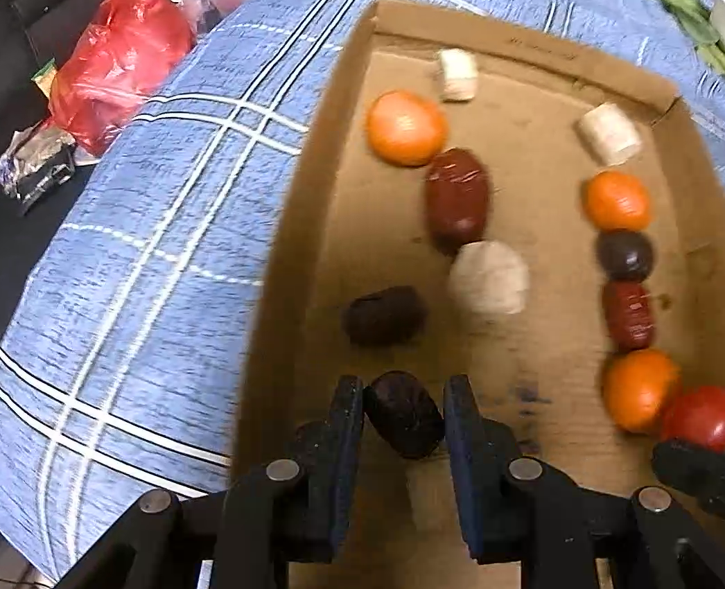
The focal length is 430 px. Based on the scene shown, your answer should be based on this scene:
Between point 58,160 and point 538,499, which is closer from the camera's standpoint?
point 538,499

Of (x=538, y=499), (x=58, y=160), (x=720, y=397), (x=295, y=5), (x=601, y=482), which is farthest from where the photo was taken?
(x=58, y=160)

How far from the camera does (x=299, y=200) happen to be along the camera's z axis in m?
0.144

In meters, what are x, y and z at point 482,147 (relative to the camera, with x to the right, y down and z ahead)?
(0.058, -0.073, 0.196)

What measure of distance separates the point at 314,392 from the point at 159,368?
0.058 metres

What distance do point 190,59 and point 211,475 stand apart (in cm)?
22.1

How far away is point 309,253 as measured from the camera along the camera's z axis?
157 millimetres

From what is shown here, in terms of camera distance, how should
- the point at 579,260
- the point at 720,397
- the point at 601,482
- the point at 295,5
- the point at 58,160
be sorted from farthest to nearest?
the point at 58,160 > the point at 295,5 > the point at 579,260 > the point at 601,482 > the point at 720,397

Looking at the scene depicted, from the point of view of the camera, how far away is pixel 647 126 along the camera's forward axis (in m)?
0.225

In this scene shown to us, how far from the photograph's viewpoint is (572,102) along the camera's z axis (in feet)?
0.729

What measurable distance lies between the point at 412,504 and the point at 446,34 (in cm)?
23.3

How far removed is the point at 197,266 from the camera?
0.163 meters

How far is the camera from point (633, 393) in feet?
0.430

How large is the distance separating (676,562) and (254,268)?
16.5 cm

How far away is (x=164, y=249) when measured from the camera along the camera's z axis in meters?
0.161

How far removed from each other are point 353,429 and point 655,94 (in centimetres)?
26.4

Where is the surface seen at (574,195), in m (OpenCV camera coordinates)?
(0.106, -0.050, 0.191)

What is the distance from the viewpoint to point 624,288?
0.155 metres

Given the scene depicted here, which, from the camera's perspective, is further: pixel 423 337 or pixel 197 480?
pixel 423 337

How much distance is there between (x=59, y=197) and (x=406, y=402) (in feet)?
2.240

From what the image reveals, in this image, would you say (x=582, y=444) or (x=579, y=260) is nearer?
(x=582, y=444)

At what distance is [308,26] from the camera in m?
0.224

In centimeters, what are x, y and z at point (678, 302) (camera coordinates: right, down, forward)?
(16.0, 0.6, 17.4)
